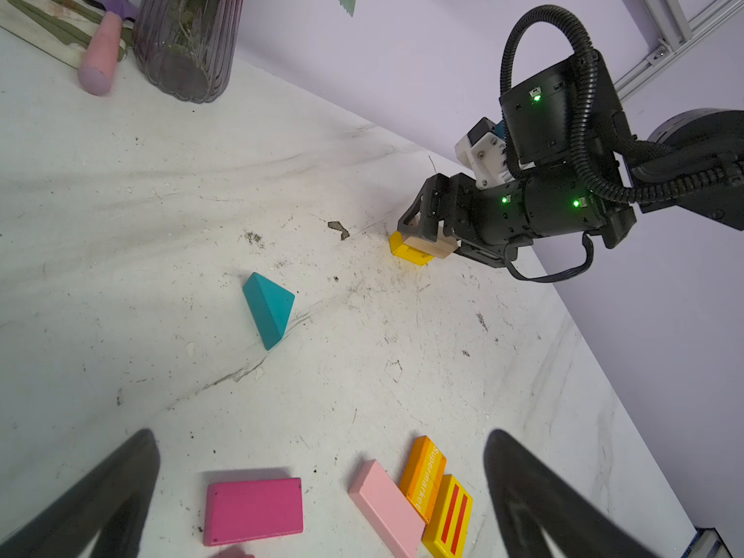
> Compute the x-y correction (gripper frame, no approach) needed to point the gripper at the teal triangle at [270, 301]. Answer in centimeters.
4.2 centimeters to the left, 5.8 centimeters down.
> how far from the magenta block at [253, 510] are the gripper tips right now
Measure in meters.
0.149 meters.
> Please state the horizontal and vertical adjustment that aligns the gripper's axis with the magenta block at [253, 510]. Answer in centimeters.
4.3 centimeters to the left, 13.2 centimeters down.
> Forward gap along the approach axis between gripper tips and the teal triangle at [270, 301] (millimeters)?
165 millimeters.
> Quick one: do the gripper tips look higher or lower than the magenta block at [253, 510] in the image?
Higher.
